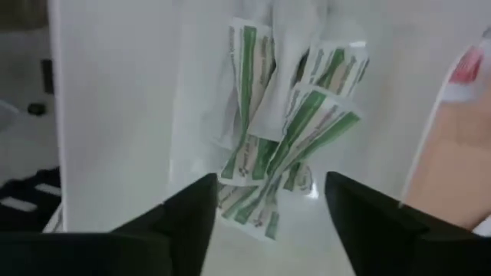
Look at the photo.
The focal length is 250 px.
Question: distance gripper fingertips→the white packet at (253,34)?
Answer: about 7.0 centimeters

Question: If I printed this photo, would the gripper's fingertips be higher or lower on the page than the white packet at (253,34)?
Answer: lower

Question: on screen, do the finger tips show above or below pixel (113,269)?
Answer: above

